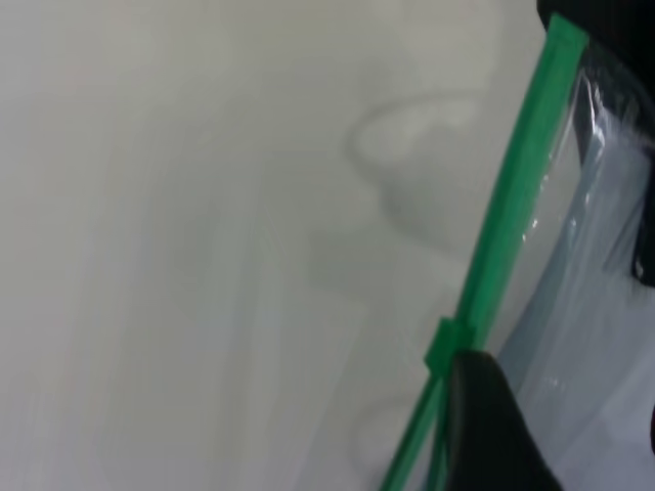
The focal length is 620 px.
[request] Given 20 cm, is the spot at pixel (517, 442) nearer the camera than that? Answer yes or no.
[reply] Yes.
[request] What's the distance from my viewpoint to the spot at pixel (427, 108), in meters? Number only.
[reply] 0.312
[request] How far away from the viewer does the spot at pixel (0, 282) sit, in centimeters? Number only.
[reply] 31.9
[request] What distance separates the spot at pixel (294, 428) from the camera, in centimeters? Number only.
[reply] 26.5
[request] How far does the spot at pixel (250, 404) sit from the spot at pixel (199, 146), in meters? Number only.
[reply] 0.137
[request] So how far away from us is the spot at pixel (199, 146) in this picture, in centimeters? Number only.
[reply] 32.6
